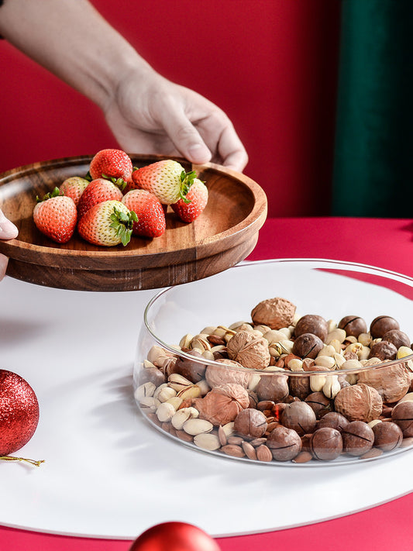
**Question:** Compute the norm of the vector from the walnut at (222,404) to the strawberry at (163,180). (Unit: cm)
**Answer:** Roughly 24.8 cm.

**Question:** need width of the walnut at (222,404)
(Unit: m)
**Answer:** Roughly 0.035 m.

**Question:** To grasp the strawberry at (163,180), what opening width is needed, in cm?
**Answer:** Roughly 3.6 cm.

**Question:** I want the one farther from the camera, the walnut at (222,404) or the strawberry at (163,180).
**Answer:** The strawberry.

